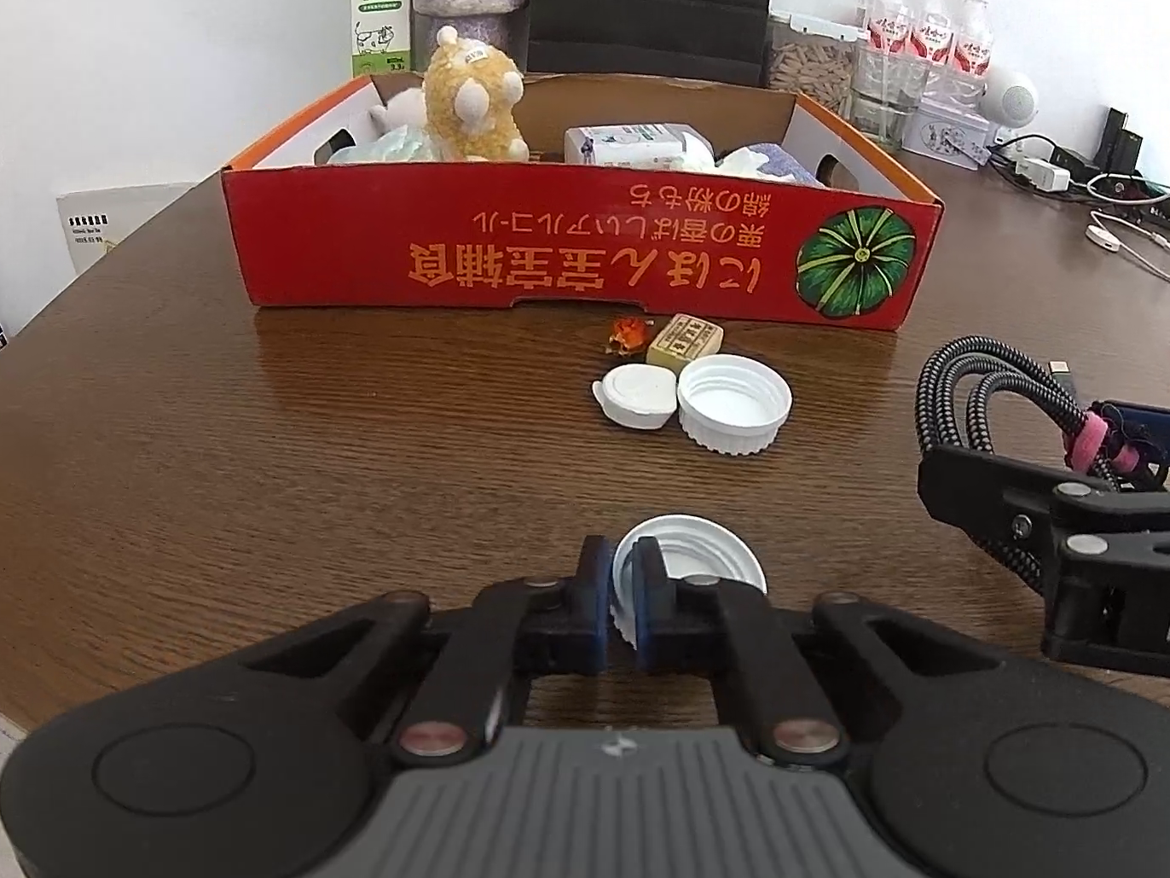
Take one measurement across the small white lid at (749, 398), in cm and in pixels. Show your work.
True size ≈ 4.2 cm
Edges: (678, 379), (790, 410)
Apparent size = √((790 - 678)² + (410 - 379)²) = 116 px
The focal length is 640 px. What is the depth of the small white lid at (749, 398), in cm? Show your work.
Distance from the camera = focal length · true size / apparent size = 640 · 4.2 / 116 = 23.2 cm
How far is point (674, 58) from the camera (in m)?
0.624
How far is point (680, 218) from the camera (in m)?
0.259
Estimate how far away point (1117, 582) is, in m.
0.077
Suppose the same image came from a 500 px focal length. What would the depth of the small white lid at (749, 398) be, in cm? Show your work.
Distance from the camera = focal length · true size / apparent size = 500 · 4.2 / 116 = 18.1 cm
